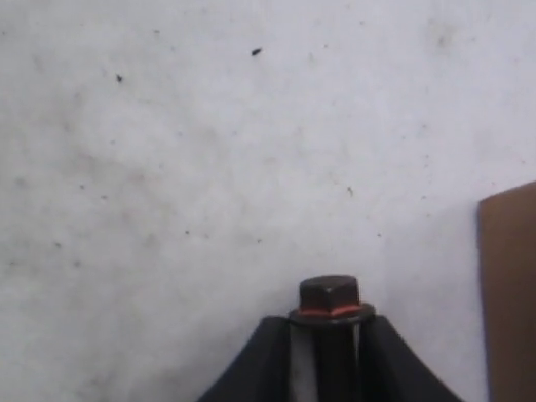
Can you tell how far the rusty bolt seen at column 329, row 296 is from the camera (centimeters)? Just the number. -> 10.6
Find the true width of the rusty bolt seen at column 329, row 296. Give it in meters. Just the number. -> 0.013
